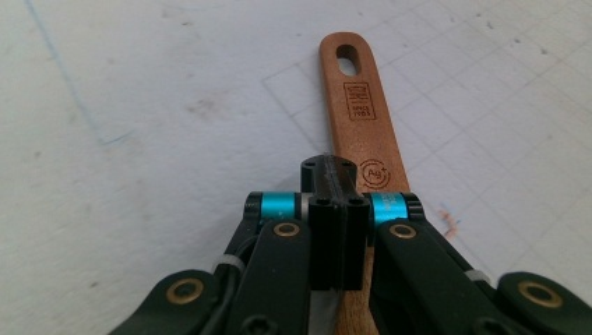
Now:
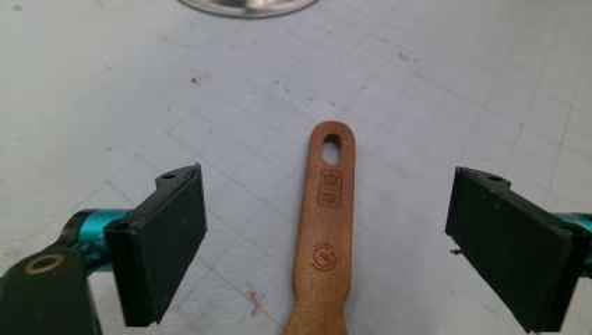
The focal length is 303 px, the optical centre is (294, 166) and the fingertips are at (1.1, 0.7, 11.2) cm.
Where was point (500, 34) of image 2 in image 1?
out of view
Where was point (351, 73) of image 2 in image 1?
[568, 24]
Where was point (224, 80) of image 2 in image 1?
[419, 0]
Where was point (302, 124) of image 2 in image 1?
[507, 63]
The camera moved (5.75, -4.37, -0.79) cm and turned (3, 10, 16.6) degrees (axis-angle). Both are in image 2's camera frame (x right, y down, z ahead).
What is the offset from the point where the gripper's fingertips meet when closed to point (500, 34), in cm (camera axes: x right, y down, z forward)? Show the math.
In image 1: out of view, so can't triangulate
Depth ≈ 24.2 cm
Right of the camera ≈ 16.6 cm
Down from the camera ≈ -10.7 cm
From the fingertips = (right, down, depth) - fingertips = (16.6, -10.7, 24.2) - (1.1, 0.7, 11.2) = (15.5, -11.4, 13.0) cm
Is that point where the fingertips would close? no
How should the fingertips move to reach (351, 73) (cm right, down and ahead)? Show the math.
In image 1: (568, 24)
Lens distortion: small
Without the rotation = (568, 24) rotated by (-3, -10, -16.6) degrees = (439, 2)
Parallax in x = 439 - 351 = 88 px
Pixels from centre = 439 - 294 = 145 px
Depth = (focal length * move right - pixels from centre * move ahead) / parallax = (303 * 5.75 - 145 * (-0.79)) / 88 = (1742.25 - (-114.55)) / 88 = 1856.8 / 88 = 21.1 cm
Right of the camera = (x - centre x) * depth / focal length = (351 - 294) * 21.1 / 303 = 4.0 cm
Down from the camera = (y - centre y) * depth / focal length = (73 - 166) * 21.1 / 303 = -6.5 cm
From the fingertips = (right, down, depth) - fingertips = (4.0, -6.5, 21.1) - (1.1, 0.7, 11.2) = (2.9, -7.2, 9.9) cm
Is that point where the fingertips would close? no
